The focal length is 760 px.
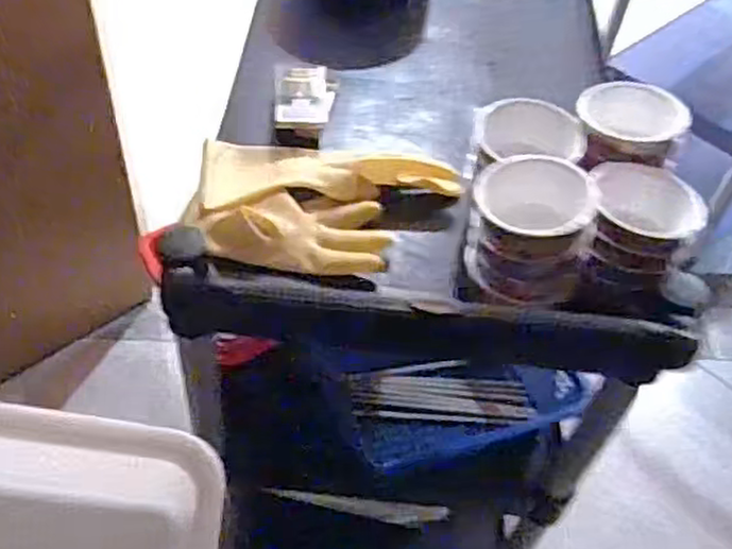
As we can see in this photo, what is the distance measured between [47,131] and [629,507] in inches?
52.89

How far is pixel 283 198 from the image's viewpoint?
799mm

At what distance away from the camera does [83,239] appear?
1555mm

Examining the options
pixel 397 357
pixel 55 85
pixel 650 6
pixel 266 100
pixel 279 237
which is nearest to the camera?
pixel 279 237

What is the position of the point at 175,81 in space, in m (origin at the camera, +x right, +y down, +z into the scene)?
(-0.510, -0.517, 2.023)

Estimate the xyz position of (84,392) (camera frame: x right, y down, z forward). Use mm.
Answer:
(-617, 258, 1633)

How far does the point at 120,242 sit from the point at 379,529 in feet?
2.715

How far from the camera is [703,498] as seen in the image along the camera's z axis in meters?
1.589

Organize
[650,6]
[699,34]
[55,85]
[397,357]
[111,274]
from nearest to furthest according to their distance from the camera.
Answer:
[397,357] → [55,85] → [111,274] → [699,34] → [650,6]

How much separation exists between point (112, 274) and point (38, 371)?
0.256 metres

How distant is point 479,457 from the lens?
1.113 metres

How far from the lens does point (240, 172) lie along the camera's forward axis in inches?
33.38

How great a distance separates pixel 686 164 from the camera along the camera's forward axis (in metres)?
1.708

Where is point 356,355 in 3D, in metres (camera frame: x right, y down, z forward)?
(-0.015, 0.115, 1.087)

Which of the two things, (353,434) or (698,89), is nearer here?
(353,434)

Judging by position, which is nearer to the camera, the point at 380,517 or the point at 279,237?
the point at 279,237

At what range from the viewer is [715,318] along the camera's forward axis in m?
1.813

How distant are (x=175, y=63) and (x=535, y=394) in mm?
1507

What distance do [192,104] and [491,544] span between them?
1.333 m

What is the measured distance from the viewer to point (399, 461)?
1128 millimetres

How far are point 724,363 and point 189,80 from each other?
4.915 feet

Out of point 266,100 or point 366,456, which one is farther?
point 366,456

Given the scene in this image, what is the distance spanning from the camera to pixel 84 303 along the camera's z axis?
62.68 inches
